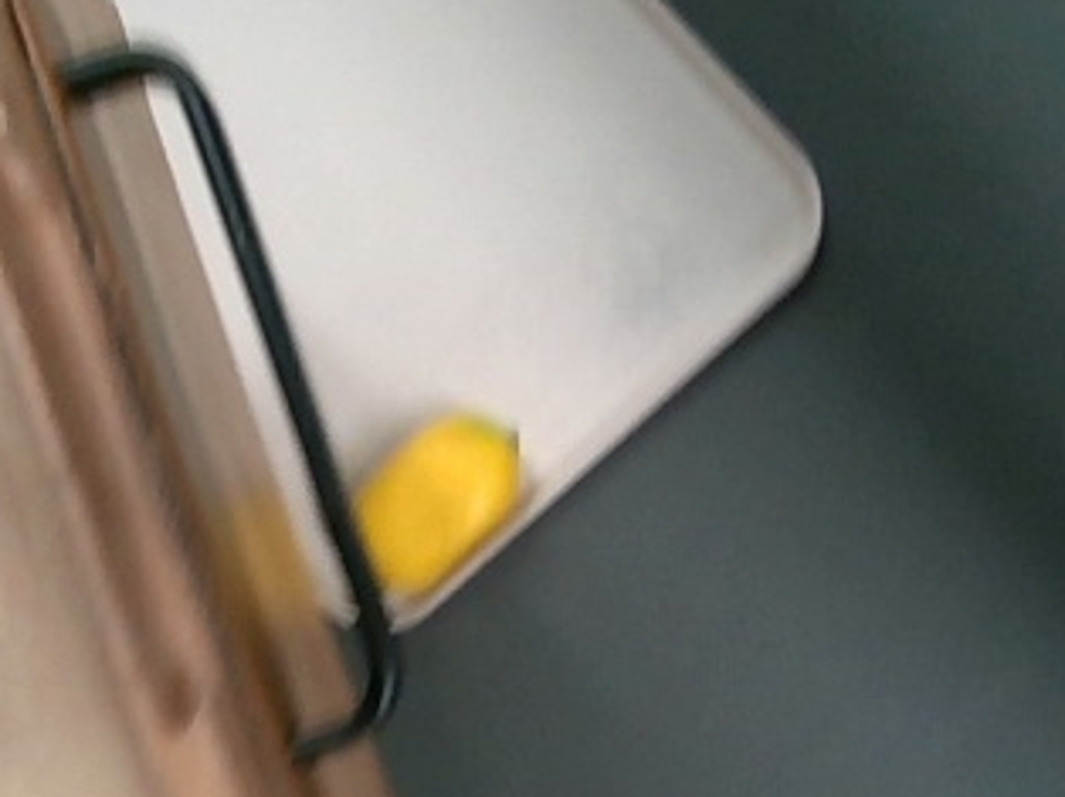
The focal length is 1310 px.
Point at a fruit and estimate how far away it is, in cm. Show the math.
Position in the image: (435, 493)
Edge pixels: (389, 455), (483, 544)
Span in pixels = sqrt((483 - 389)^2 + (544 - 455)^2) = 129 px
True span ≈ 5.1 cm
Depth = focal length * true span / span in pixels = 1310 * 5.1 / 129 = 51.8 cm
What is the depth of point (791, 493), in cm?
54.1
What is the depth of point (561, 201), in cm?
54.0
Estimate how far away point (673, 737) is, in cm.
55.5
